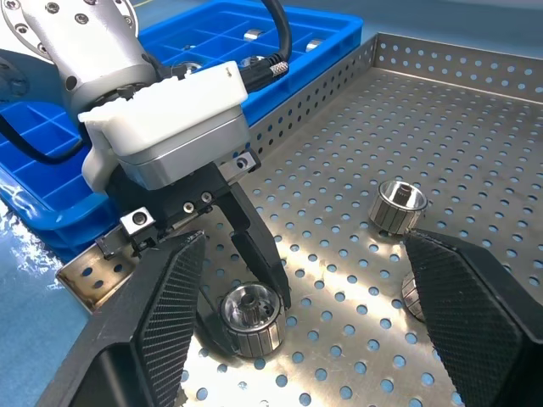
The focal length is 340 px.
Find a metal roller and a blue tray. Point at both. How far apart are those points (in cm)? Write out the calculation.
Metal roller: pixel (399, 205), depth ~ 23.6 cm
Blue tray: pixel (52, 197), depth ~ 25.0 cm
Offset in the image plane ~ 25.4 cm
Depth offset = 25.0 - 23.6 = 1.4 cm
Total distance = sqrt(offset in the image plane**2 + depth offset**2) = sqrt(25.4**2 + 1.4**2) = 25.4 cm
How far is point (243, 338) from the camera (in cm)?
18.1
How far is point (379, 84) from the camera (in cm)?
41.6
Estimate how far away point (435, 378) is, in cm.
18.1
